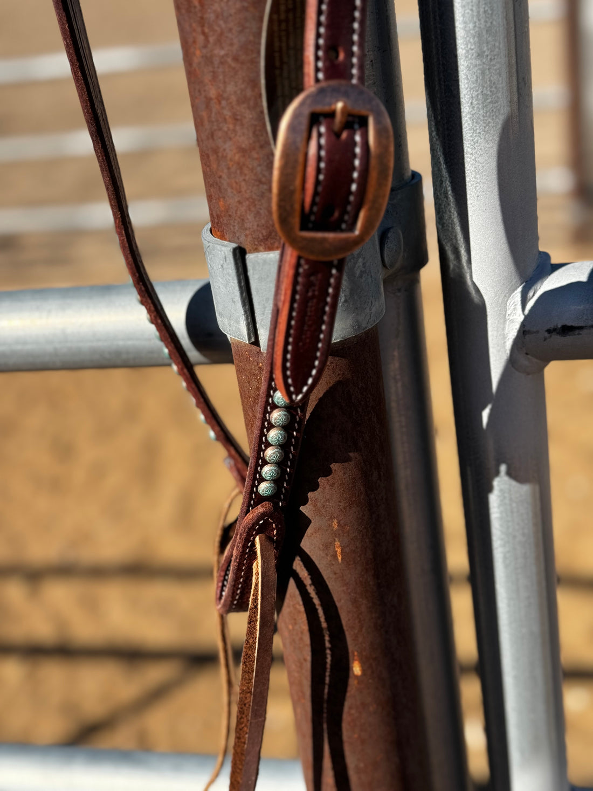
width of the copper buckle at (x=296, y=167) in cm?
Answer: about 3.7 cm
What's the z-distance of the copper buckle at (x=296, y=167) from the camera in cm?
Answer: about 41.9 cm
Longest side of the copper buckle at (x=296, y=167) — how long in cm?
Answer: about 5.7 cm
